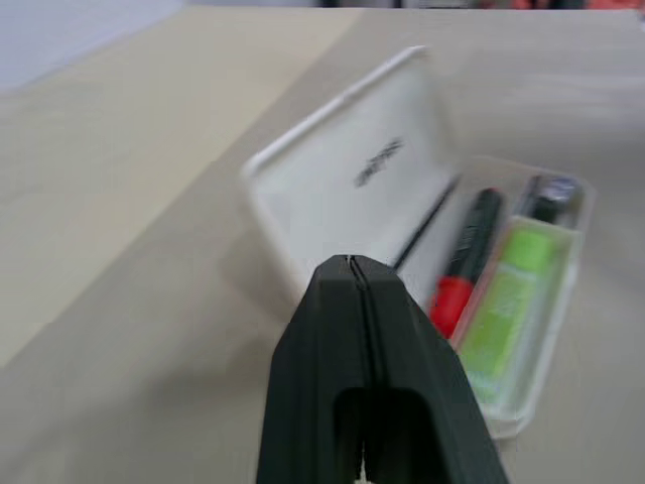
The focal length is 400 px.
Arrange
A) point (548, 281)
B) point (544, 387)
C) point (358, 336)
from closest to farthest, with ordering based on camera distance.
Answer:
point (358, 336)
point (544, 387)
point (548, 281)

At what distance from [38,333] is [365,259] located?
21.8cm

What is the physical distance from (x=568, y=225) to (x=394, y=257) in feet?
0.379

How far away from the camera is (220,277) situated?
238 millimetres

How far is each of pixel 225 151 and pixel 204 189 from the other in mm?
62

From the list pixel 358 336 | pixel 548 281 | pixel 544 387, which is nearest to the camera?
pixel 358 336

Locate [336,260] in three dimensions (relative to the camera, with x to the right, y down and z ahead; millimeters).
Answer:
(3, 4, 90)

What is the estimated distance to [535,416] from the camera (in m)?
0.153

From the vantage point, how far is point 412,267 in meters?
0.231

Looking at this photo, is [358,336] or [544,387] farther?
[544,387]

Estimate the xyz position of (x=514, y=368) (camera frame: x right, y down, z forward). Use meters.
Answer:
(0.087, 0.057, 0.177)

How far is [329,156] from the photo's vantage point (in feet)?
0.649

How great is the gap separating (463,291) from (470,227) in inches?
2.16

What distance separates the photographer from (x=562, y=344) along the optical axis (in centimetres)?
18.2

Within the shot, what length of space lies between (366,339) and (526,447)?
0.120m

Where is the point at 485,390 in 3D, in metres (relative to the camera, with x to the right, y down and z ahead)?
(0.068, 0.062, 0.164)

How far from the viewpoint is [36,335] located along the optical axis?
21.9 cm

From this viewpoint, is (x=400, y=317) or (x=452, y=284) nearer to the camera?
(x=400, y=317)

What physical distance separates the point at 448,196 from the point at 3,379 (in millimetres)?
281

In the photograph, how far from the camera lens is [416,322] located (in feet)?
0.223

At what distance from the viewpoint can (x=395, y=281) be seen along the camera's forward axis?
0.247 feet

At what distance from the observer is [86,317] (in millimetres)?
225
